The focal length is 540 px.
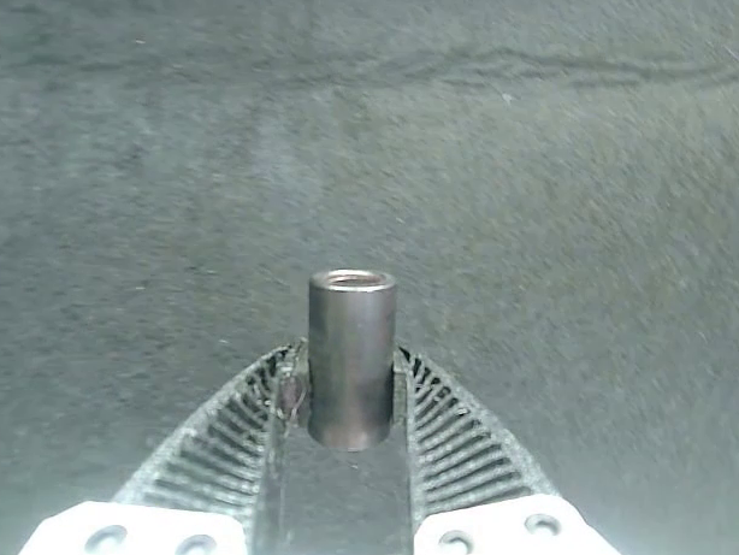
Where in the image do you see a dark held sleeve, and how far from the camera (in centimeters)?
[352,335], 11.6 centimeters

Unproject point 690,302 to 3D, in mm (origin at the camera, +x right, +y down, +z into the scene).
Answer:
(120, 9, 202)

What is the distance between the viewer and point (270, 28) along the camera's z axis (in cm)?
18.1

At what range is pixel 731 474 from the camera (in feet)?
0.617

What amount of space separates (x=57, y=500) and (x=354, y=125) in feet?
0.441

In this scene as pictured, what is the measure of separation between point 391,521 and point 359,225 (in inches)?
3.45

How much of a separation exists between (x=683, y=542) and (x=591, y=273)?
0.093 meters

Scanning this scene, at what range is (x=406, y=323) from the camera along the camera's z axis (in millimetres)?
169

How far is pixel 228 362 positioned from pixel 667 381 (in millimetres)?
150

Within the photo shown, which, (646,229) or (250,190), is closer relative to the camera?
(250,190)

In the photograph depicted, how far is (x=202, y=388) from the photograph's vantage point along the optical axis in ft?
0.484

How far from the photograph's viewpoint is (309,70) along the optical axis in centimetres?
18.1

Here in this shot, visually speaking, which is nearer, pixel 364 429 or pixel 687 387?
pixel 364 429

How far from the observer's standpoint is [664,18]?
0.786 ft

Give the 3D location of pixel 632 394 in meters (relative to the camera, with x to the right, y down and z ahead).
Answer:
(0.090, 0.040, 0.185)

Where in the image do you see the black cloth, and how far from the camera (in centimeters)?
(522, 166), 19.6 centimeters

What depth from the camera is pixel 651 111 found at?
22.2cm

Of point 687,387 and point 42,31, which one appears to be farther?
point 687,387

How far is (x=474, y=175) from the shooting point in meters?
0.190
